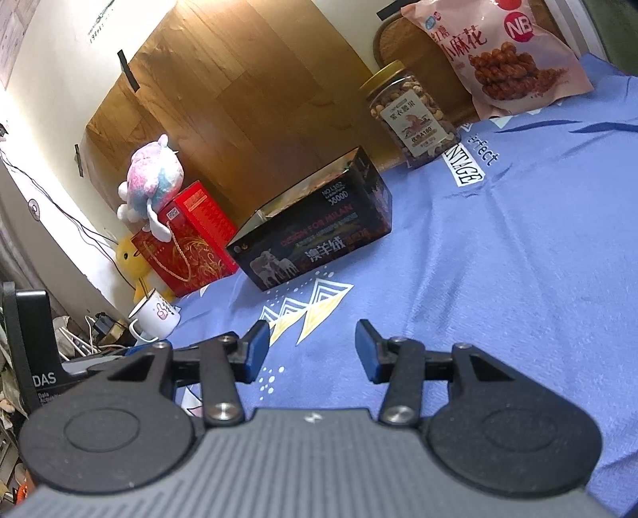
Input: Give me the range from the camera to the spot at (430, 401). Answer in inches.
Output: ~5.1 inches
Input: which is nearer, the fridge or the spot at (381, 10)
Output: I'd need a view that shows the fridge, and this one doesn't.
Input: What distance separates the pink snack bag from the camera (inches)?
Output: ~9.9 inches
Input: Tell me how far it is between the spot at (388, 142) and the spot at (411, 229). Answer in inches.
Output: ~11.0 inches
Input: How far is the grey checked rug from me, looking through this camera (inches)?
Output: I don't see the grey checked rug anywhere in the frame.
